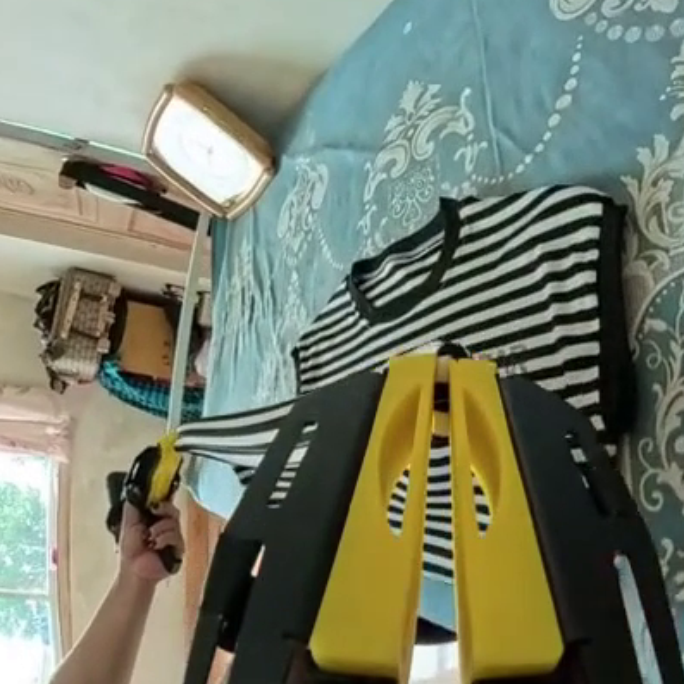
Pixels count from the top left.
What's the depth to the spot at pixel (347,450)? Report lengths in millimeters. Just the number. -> 89
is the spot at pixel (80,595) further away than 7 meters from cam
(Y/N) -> N
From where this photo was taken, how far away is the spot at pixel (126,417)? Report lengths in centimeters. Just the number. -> 331
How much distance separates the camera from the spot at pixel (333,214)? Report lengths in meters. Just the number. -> 0.84
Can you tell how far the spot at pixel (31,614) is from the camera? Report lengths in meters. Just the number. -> 2.92
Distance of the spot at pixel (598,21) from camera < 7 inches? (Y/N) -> N
